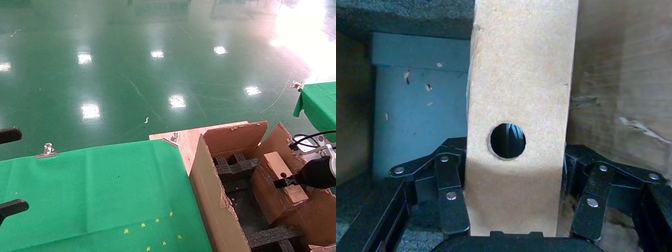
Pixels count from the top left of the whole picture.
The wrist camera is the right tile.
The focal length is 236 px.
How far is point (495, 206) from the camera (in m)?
0.121
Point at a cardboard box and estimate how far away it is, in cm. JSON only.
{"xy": [519, 116], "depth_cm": 11.6}
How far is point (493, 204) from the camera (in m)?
0.121
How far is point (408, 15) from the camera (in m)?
0.229
